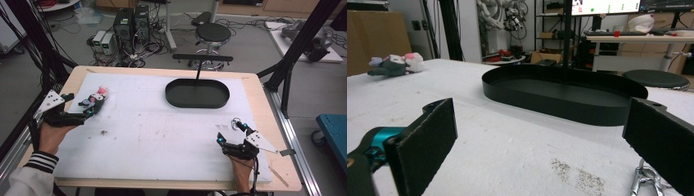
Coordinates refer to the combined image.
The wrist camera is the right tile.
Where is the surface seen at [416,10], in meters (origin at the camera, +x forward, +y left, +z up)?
(1.977, 1.170, 0.973)

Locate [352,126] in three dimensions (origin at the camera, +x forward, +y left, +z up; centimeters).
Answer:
(25.5, 24.3, -4.1)

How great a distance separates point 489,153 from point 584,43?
8.781ft

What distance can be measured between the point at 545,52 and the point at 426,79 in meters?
2.553

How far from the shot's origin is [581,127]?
23.5 cm

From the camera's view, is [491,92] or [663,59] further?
[663,59]

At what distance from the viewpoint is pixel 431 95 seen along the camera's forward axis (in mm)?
357

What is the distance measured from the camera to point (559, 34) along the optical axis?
2885mm

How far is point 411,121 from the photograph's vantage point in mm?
262

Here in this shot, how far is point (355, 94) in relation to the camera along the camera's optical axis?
373mm

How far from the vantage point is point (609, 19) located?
260.2cm

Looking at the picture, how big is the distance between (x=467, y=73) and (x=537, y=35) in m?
3.172

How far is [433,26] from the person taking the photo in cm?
137.7

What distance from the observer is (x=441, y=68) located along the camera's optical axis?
0.553 metres

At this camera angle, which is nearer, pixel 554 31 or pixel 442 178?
pixel 442 178

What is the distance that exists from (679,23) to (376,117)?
224.5 cm

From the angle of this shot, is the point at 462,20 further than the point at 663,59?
Yes
